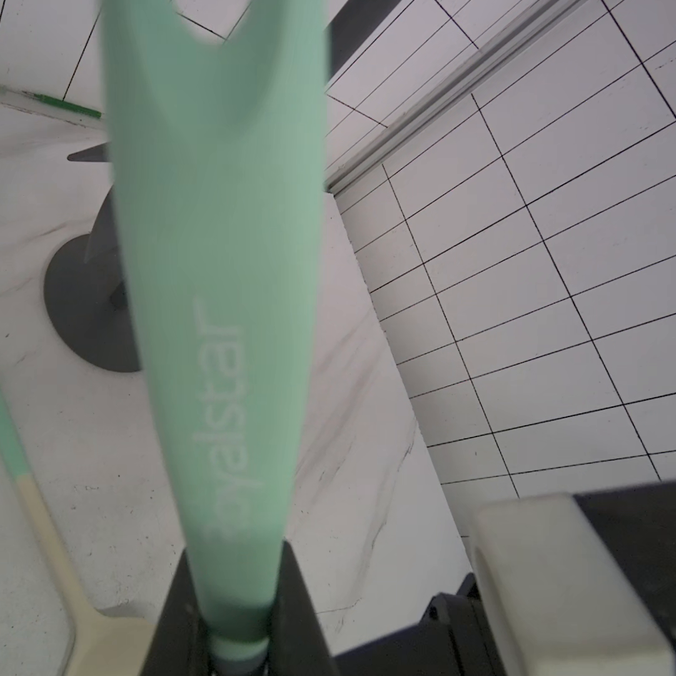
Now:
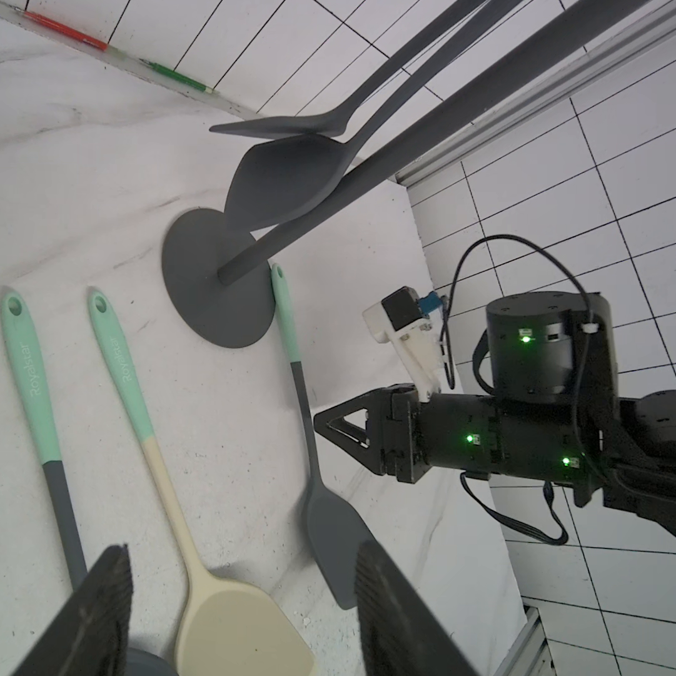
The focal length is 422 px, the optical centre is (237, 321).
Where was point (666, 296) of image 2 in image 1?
[578, 273]
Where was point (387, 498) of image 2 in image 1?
[320, 507]
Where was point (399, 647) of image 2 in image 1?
on the gripper
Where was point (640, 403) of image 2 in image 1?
moved
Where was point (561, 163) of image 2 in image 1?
[471, 156]
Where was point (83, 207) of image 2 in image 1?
out of view
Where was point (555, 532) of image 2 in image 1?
hidden
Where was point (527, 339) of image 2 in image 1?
moved
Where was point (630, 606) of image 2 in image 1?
hidden
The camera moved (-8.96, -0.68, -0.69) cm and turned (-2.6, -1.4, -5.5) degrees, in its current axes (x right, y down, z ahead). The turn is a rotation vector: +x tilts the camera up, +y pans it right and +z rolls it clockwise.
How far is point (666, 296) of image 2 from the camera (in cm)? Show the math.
In image 1: (578, 273)
Lens distortion: small
Corrected for the turn = (578, 273) rotated by (2.6, 1.4, 5.5) degrees = (601, 287)
Parallax in x = 601 - 666 = -65 px
Pixels from centre = 601 - 237 = 364 px
Depth = (focal length * move right - pixels from centre * move ahead) / parallax = (422 * (-8.96) - 364 * (-0.69)) / (-65) = (-3781.12 - (-251.16)) / (-65) = -3529.96 / (-65) = 54.3 cm
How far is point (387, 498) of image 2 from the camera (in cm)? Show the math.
In image 1: (320, 507)
Lens distortion: small, but non-square pixels can throw off triangulation
Estimated depth ~ 50.6 cm
